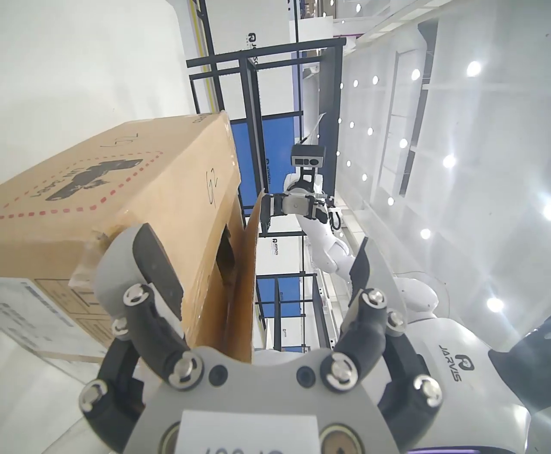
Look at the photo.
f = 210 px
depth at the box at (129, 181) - 12.9 centimetres
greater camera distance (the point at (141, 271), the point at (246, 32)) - the point at (246, 32)
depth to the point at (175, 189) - 15.3 centimetres
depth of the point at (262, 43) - 226.5 centimetres
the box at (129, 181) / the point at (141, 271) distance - 7.5 centimetres
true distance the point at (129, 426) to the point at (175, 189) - 13.5 centimetres
